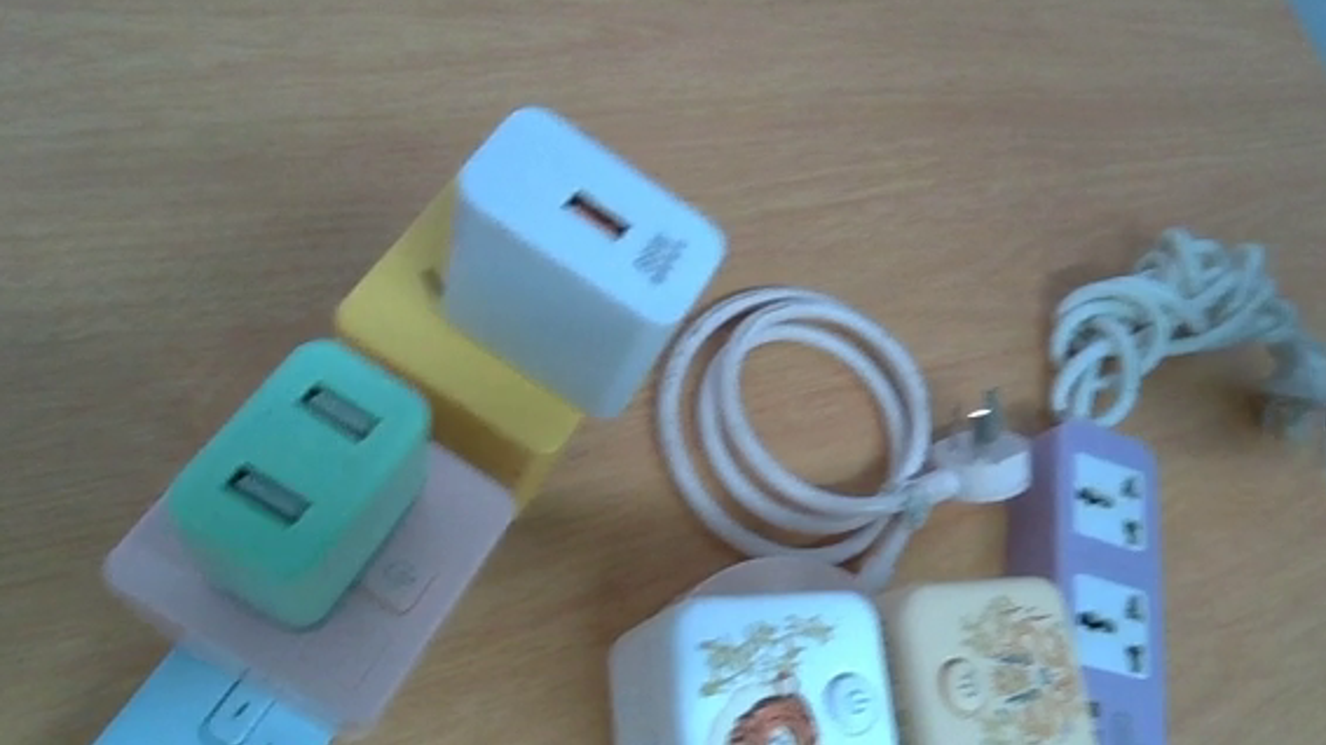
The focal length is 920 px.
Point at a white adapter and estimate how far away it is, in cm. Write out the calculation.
Location: (579, 263)
Opposite edges: (457, 188), (671, 331)
Span in pixels = √((671 − 457)² + (331 − 188)²) = 257 px
Real span ≈ 4.8 cm
Distance from the camera = focal length × real span ÷ span in pixels = 920 × 4.8 ÷ 257 = 17.2 cm
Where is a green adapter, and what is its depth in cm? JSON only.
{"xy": [289, 502], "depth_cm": 14.8}
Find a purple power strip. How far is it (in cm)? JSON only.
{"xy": [1085, 528], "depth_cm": 34.4}
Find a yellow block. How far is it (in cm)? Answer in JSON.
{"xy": [497, 420], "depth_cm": 21.1}
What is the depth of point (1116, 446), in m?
0.362
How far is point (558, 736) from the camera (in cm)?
27.7
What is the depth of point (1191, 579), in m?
0.399
